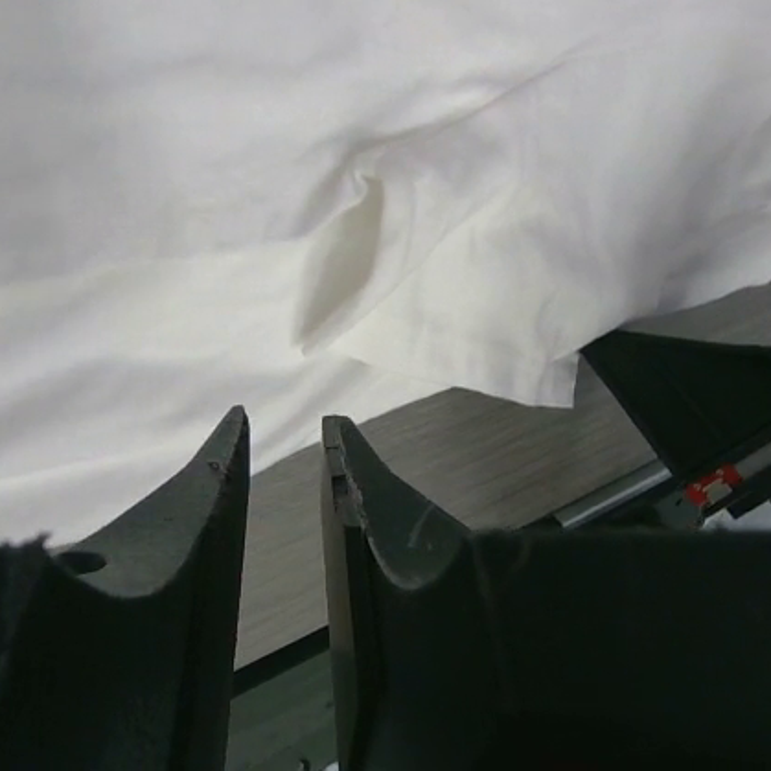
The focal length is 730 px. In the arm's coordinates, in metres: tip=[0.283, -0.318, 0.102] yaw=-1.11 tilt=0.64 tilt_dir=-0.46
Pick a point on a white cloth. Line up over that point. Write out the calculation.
White cloth: at (89, 172)
Going straight down, the gripper lands at: (145, 277)
Offset right in the picture ≈ -0.012 m
Offset up in the picture ≈ 0.034 m
Picture right, in the arm's axes = (cos(yaw), sin(yaw)) = (cos(-1.11), sin(-1.11)) = (0.445, -0.896)
Picture up, in the arm's axes = (-sin(yaw), cos(yaw)) = (0.896, 0.445)
Move = offset right * picture right + offset up * picture up = -0.012 * (0.445, -0.896) + 0.034 * (0.896, 0.445) = (0.025, 0.026) m
Target = tip + move = (0.283, -0.318) + (0.025, 0.026) = (0.308, -0.292) m
Distance to move = sqrt(0.025^2 + 0.026^2) = 0.036 m
Lined up already (within 0.02 m)? 0.036 >= 0.02, so no
